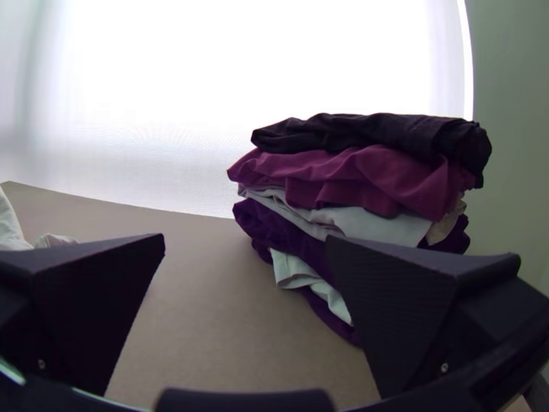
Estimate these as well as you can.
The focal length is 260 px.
farther of the spot at pixel (x=425, y=17) and the spot at pixel (x=361, y=136)	the spot at pixel (x=425, y=17)
the spot at pixel (x=383, y=90) observed depth	57.3 centimetres
the spot at pixel (x=338, y=90) observed depth	57.6 centimetres
lens-to-spot at pixel (x=255, y=58) distance	54.9 centimetres
estimated depth of the spot at pixel (x=236, y=132)	60.7 centimetres
